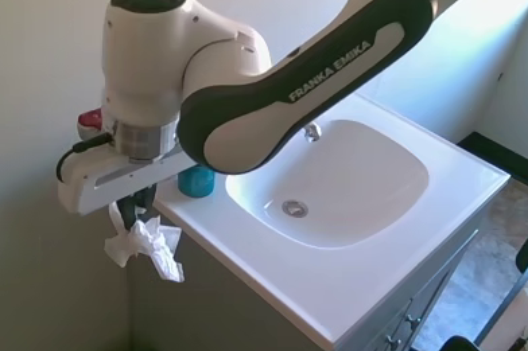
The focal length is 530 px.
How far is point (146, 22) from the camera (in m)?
0.49
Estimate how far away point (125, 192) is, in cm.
65.5
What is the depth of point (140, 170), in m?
0.65
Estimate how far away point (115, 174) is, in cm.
62.1
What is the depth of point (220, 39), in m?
0.53
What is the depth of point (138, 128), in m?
0.57
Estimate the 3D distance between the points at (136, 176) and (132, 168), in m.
0.01
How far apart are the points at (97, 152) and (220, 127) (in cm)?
18.7
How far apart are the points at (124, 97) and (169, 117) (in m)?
0.05
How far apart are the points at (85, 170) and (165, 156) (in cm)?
11.5
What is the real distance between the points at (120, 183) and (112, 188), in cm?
1.2
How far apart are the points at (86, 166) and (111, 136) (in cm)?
4.3
